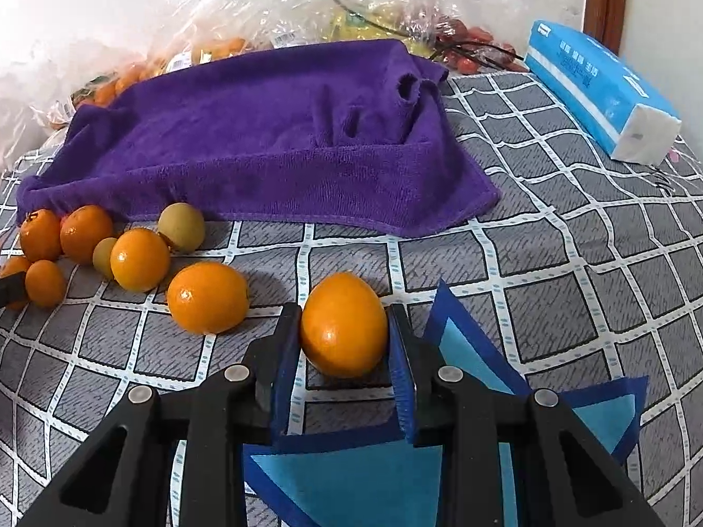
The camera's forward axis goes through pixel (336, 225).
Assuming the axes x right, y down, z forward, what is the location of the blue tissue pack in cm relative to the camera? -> 19.6, -10.9, 17.1
